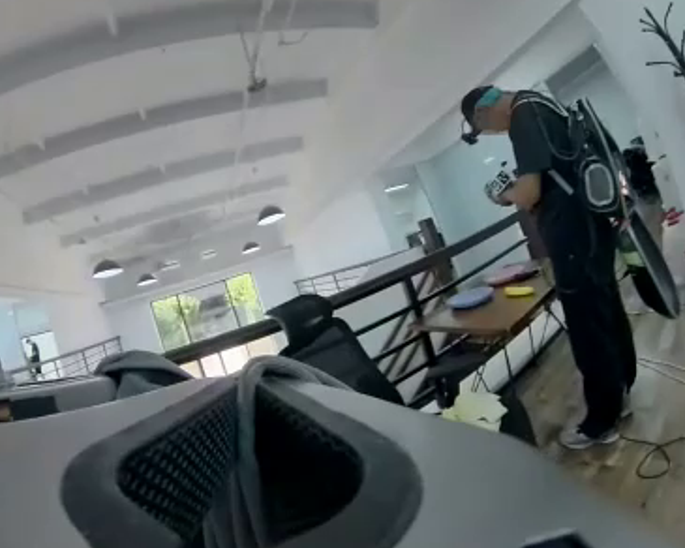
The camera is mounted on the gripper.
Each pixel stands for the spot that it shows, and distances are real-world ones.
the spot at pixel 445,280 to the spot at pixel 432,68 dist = 2.5m
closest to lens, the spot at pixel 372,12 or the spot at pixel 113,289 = the spot at pixel 372,12
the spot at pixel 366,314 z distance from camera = 1.8m
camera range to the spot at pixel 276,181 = 6.2m
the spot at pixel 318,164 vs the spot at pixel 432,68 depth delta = 2.8m
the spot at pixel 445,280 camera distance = 3.7m
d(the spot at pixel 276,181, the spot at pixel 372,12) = 4.2m
